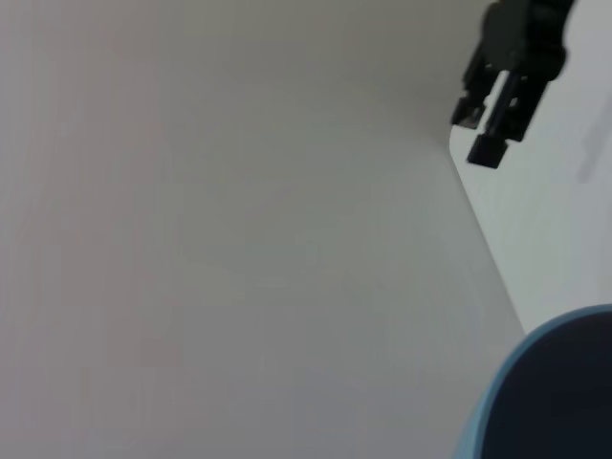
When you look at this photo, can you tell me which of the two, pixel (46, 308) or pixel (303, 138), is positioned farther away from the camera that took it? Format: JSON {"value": "pixel (303, 138)"}
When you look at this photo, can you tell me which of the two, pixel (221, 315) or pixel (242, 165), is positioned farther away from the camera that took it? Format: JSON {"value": "pixel (242, 165)"}
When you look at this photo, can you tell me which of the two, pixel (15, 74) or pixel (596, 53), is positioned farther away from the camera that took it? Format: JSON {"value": "pixel (15, 74)"}
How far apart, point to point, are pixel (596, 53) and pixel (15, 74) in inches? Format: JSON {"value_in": 21.8}
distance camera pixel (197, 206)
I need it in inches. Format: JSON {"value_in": 21.8}
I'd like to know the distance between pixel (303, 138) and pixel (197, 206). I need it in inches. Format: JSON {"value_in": 6.7}
